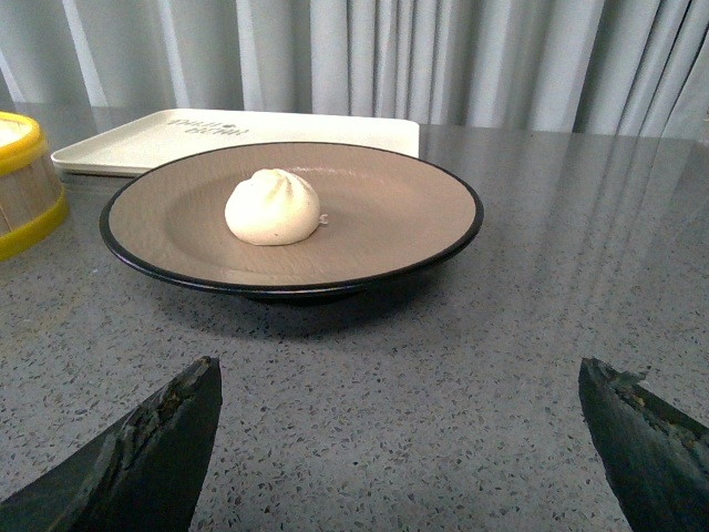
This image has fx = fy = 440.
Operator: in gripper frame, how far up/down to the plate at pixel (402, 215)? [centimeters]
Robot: Down by 4.6cm.
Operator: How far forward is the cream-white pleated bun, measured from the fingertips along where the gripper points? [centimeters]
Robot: 15.9cm.
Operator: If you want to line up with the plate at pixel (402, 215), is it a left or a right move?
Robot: Right.
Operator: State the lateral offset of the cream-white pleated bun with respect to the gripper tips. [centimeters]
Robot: Left by 5.6cm.
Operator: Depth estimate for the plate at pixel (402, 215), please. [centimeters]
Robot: 29.5cm.
